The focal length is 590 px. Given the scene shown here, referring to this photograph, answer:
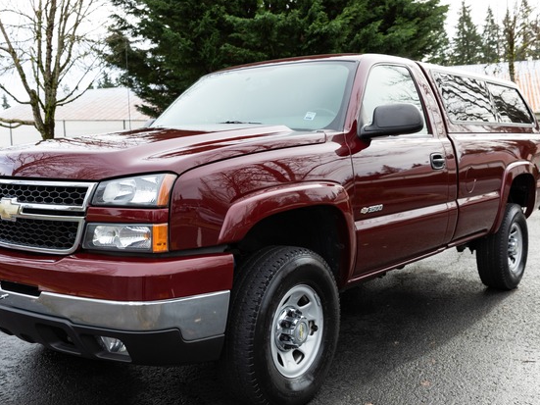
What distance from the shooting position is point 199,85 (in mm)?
4737

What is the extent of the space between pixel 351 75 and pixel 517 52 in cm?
1959

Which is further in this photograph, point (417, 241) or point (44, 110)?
point (44, 110)

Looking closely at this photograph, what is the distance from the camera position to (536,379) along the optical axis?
348 cm

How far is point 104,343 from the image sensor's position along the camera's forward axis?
261 cm

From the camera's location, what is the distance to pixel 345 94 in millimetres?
3695

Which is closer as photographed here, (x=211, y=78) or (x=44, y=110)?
(x=211, y=78)

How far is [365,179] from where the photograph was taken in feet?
11.5

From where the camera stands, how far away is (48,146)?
3.03 m

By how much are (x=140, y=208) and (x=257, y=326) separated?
30.4 inches

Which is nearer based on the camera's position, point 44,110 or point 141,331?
point 141,331

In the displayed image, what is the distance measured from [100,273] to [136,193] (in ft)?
1.21

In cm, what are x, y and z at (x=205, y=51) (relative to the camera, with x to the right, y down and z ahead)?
(-171, -399, 1564)

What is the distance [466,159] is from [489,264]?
1.27 m

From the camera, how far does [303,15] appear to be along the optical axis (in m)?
14.7

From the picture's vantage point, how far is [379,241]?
3670 millimetres

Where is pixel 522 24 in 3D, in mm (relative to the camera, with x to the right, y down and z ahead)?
(8783, -6199, 20895)

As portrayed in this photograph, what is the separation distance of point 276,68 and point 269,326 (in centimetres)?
213

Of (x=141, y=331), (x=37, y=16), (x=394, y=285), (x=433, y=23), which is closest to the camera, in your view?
(x=141, y=331)

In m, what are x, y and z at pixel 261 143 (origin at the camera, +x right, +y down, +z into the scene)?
(-0.05, -0.30, 3.00)

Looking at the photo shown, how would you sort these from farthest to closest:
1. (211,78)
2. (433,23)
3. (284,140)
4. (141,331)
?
(433,23)
(211,78)
(284,140)
(141,331)

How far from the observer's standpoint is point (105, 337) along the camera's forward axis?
2.59 meters

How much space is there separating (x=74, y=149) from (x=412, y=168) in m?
2.16
